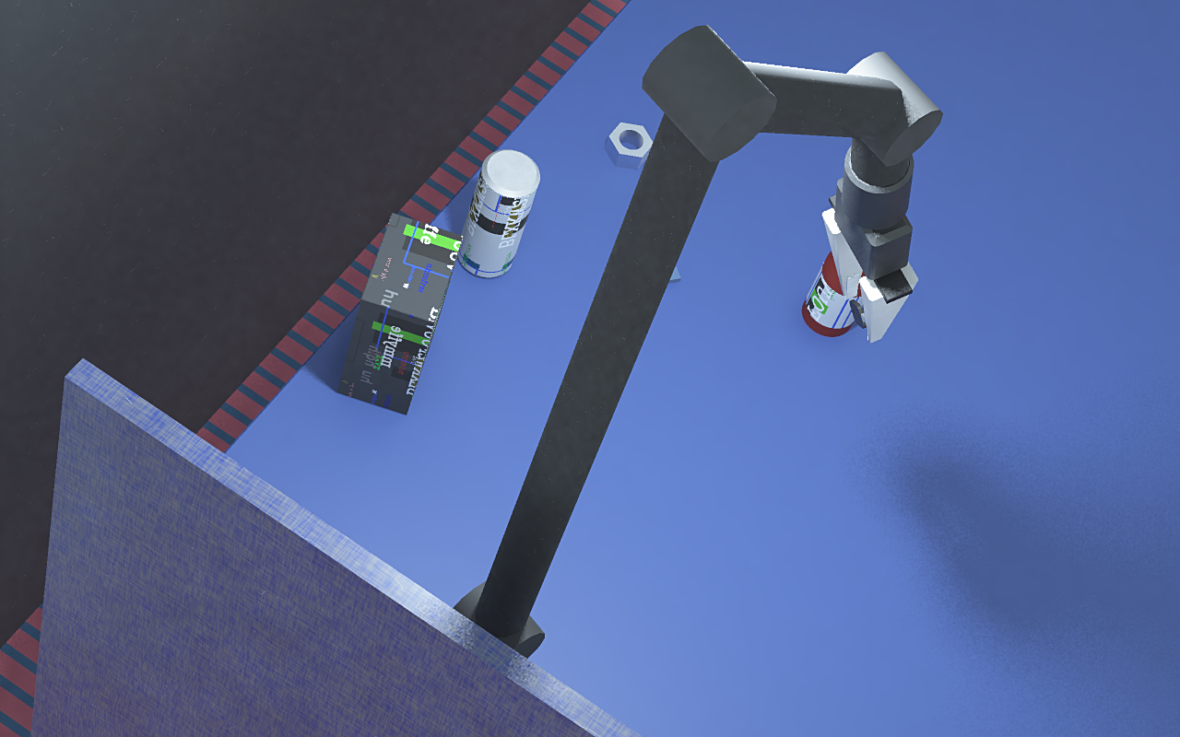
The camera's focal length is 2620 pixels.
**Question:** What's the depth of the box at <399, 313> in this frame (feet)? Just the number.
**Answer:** 7.2

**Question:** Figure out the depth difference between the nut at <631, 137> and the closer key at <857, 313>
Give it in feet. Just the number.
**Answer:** 1.6

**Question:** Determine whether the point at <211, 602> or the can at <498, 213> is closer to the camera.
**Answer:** point at <211, 602>

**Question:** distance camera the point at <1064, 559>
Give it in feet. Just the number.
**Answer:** 7.9

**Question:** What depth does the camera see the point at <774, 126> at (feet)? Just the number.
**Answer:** 5.1

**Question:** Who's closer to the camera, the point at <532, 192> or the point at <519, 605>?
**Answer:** point at <519, 605>

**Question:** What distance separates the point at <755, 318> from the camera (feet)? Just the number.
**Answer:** 8.1

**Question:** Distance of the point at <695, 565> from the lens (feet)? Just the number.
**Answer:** 7.6

